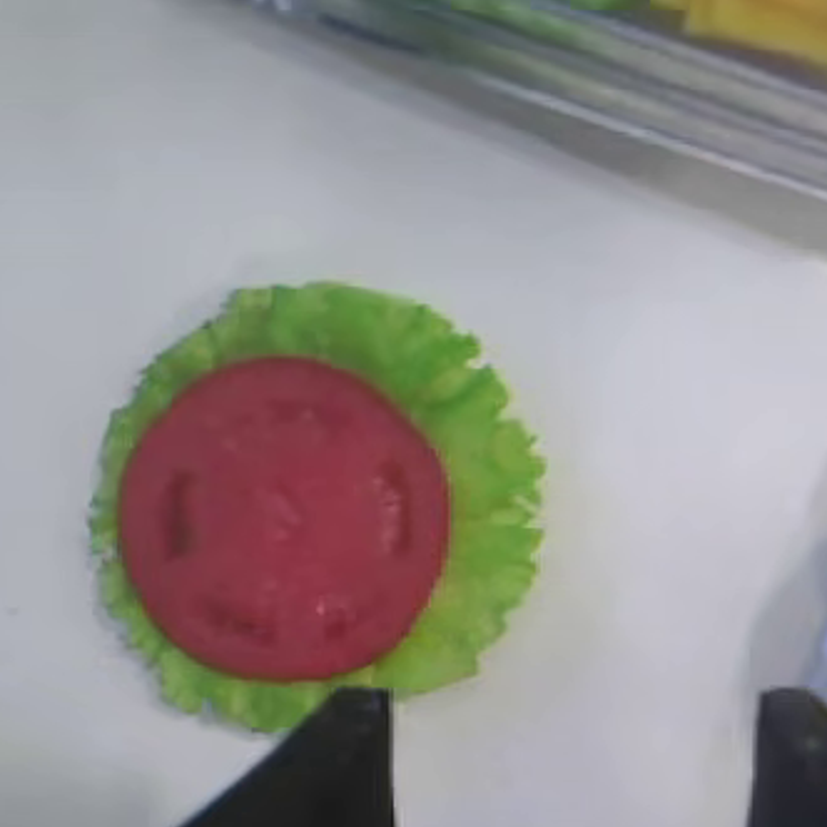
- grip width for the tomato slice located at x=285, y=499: 8.3 centimeters
